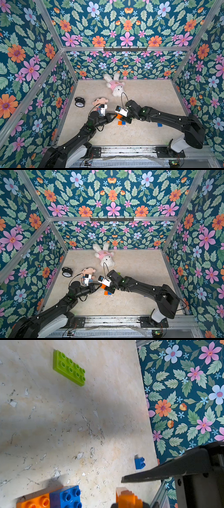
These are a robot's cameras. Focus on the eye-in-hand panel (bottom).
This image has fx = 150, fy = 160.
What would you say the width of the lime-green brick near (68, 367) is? It's about 3.1 centimeters across.
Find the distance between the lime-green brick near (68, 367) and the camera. Roughly 25.0 centimeters from the viewpoint.
